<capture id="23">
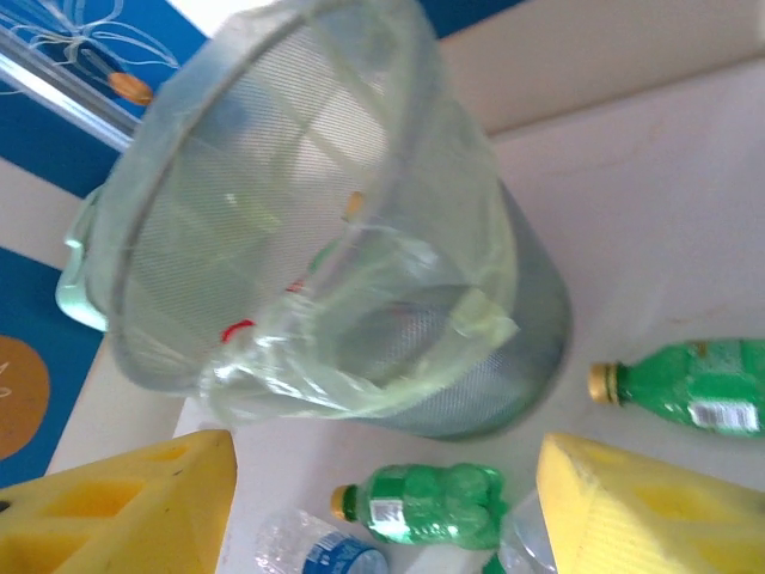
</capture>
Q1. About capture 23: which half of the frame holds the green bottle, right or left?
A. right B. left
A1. A.

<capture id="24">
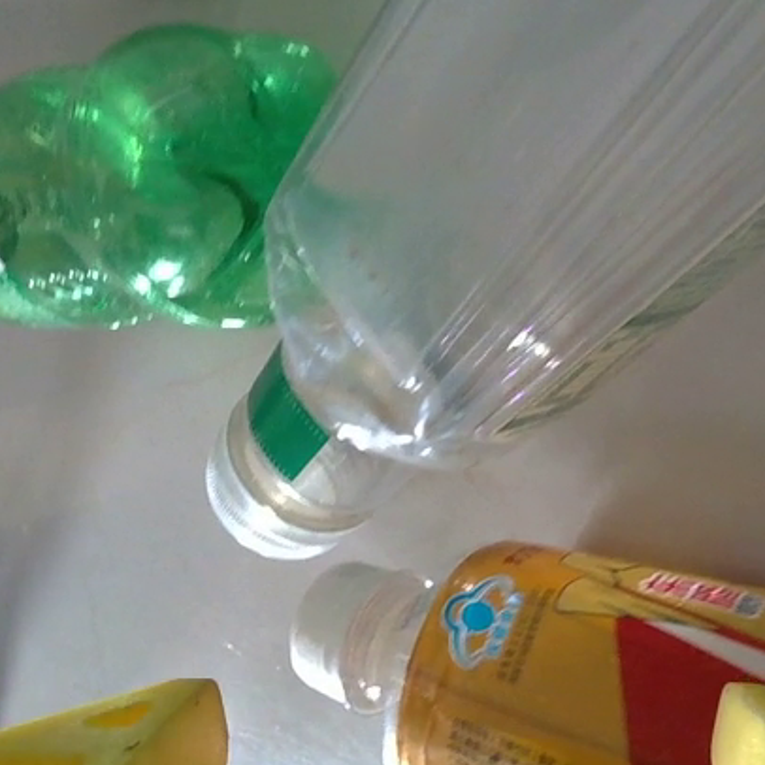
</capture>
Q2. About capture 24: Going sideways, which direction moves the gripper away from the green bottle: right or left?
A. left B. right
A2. B.

